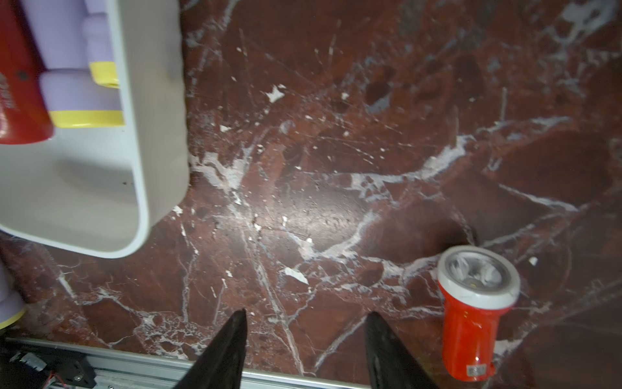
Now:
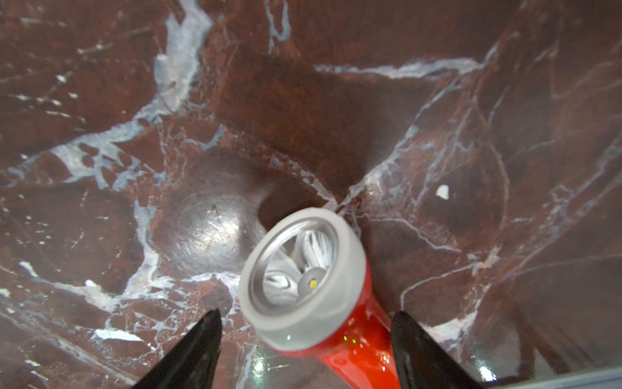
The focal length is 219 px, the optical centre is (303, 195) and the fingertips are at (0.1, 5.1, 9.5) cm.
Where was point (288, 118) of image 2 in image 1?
[474, 200]
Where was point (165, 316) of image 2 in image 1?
[334, 274]
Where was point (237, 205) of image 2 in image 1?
[422, 229]
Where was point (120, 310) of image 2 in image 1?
[312, 261]
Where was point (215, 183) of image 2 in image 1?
[419, 215]
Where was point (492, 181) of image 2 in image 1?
[561, 264]
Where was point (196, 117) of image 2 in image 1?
[431, 185]
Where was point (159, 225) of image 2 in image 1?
[374, 224]
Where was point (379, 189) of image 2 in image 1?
[500, 247]
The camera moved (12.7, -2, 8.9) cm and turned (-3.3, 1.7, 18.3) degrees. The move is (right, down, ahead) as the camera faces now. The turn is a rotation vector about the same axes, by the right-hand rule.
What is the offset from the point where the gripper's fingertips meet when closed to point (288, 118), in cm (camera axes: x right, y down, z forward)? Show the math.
Match in image 1: (474, 200)
Lens distortion: small
Without the rotation = (474, 200) rotated by (3.3, -1.7, -18.3) degrees = (456, 135)
Disparity in x = 456 − 288 = 168 px
Pixels from centre = 456 − 303 = 153 px
Depth = (focal length × move right − pixels from centre × move ahead) / disparity = (219 × 12.7 − 153 × 8.9) / 168 = (2781.3 − 1361.7) / 168 = 1419.6 / 168 = 8.4 cm
Right of the camera ≈ -0.6 cm
Down from the camera ≈ -2.8 cm
Offset = (right, down, depth) − fingertips = (-0.6, -2.8, 8.4) − (0.1, 5.1, 9.5) = (-0.7, -7.9, -1.1) cm
Would closing now pinch that exact spot? no
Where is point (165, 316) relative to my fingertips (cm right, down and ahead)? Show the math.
Match in image 1: (334, 274)
Lens distortion: small
Without the rotation = (334, 274) rotated by (3.3, -1.7, -18.3) degrees = (348, 248)
Disparity in x = 348 − 165 = 183 px
Pixels from centre = 348 − 303 = 45 px
Depth = (focal length × move right − pixels from centre × move ahead) / disparity = (219 × 12.7 − 45 × 8.9) / 183 = (2781.3 − 400.5) / 183 = 2380.8 / 183 = 13.0 cm
Right of the camera ≈ -8.2 cm
Down from the camera ≈ 6.7 cm
Offset = (right, down, depth) − fingertips = (-8.2, 6.7, 13.0) − (0.1, 5.1, 9.5) = (-8.3, 1.6, 3.5) cm
Would closing now pinch that exact spot? no
